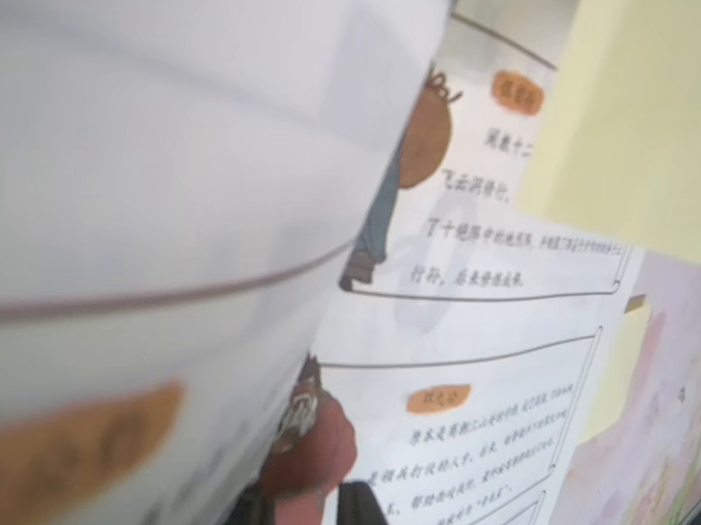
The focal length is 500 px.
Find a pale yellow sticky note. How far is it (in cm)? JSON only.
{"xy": [625, 350], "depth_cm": 19.2}
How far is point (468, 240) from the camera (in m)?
0.114
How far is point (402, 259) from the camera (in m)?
0.105
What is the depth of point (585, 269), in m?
0.149
